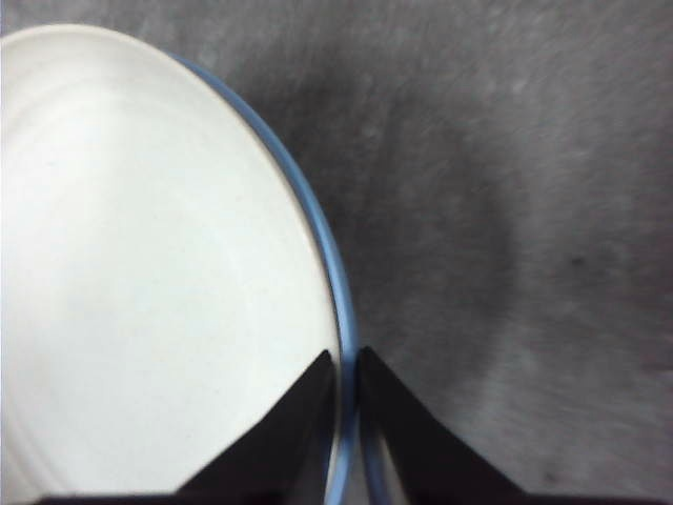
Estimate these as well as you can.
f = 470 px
How far is the surface at <404, 244> from where the picture was taken?
Answer: Estimated at 21.6 cm.
closer one? the surface at <496, 338> / the white plate near <147, 275>
Answer: Looks like the white plate near <147, 275>.
What distance is there between the white plate near <147, 275> and the surface at <474, 19>?
Answer: 18.8 cm
